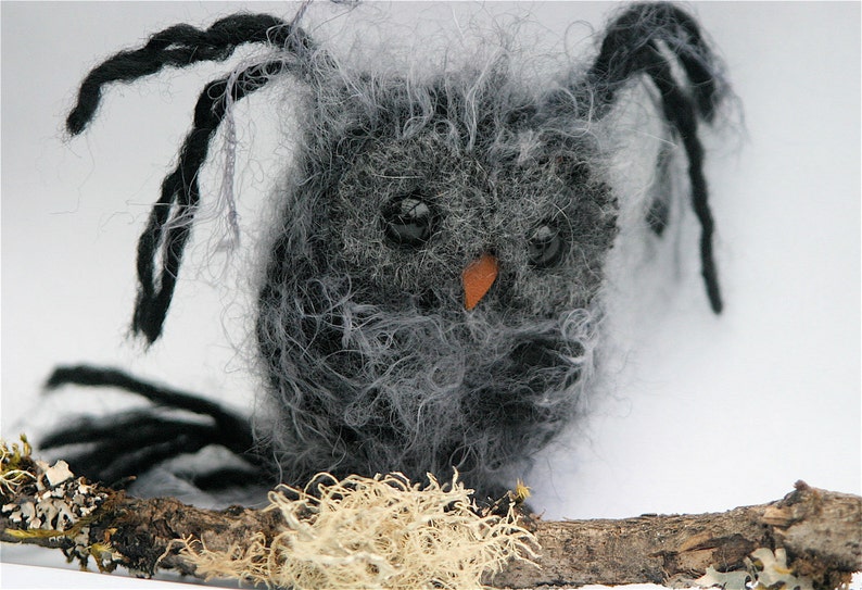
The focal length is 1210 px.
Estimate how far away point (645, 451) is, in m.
0.217
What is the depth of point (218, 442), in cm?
20.4
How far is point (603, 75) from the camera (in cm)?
19.1
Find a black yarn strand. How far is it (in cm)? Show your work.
Location: (184, 201)
Endpoints: (134, 331), (251, 66)
Apparent size = sqrt((251 - 134)^2 + (331 - 66)^2) = 290 px
Actual size: about 4.4 cm
Depth = focal length * actual size / apparent size = 1210 * 4.4 / 290 = 18.4 cm
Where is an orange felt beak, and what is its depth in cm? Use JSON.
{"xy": [479, 279], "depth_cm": 17.8}
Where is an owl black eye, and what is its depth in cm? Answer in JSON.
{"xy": [408, 221], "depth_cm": 17.7}
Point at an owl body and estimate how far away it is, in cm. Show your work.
Location: (407, 293)
Endpoints: (371, 469), (502, 72)
Apparent size = sqrt((502 - 371)^2 + (469 - 72)^2) = 418 px
Actual size: about 6.3 cm
Depth = focal length * actual size / apparent size = 1210 * 6.3 / 418 = 18.2 cm
